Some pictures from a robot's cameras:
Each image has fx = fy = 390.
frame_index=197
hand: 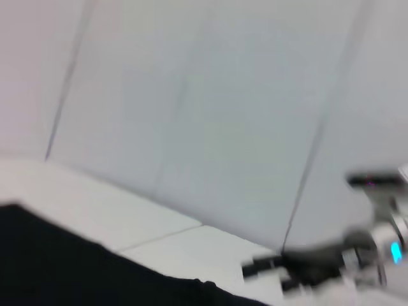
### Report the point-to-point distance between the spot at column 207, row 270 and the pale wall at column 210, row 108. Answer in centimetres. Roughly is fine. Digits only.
43

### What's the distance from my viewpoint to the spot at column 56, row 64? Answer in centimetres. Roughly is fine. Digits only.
107

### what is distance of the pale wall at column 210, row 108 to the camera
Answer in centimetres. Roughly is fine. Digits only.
95

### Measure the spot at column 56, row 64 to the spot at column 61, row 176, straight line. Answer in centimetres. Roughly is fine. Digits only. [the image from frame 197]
31

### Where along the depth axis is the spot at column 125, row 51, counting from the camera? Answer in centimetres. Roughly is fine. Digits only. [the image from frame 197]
104

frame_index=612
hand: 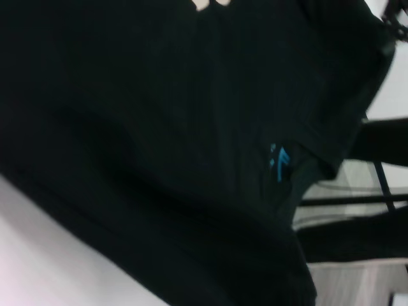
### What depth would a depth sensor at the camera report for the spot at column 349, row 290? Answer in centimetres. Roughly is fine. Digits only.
110

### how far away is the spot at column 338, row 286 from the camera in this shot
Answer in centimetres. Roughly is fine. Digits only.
105

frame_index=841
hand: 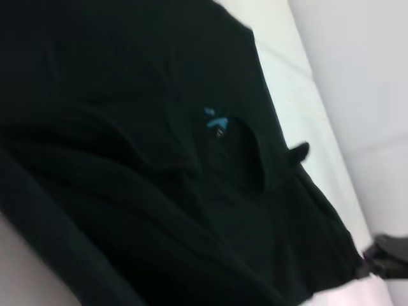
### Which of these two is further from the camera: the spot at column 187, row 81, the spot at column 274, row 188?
spot at column 274, row 188

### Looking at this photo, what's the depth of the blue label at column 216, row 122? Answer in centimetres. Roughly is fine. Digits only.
40

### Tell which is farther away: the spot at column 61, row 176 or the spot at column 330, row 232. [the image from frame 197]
spot at column 61, row 176

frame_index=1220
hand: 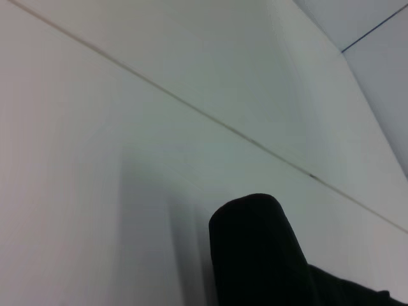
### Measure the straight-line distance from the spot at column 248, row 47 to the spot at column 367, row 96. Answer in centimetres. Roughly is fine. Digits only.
51

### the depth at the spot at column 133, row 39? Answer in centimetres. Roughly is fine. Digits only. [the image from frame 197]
103

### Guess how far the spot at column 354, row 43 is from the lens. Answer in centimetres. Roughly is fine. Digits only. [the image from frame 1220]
95

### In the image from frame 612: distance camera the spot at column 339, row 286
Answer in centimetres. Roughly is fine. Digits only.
105

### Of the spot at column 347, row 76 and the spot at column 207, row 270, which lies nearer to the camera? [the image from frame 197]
spot at column 207, row 270

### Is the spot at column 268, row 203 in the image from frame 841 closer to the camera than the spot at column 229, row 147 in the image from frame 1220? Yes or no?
No

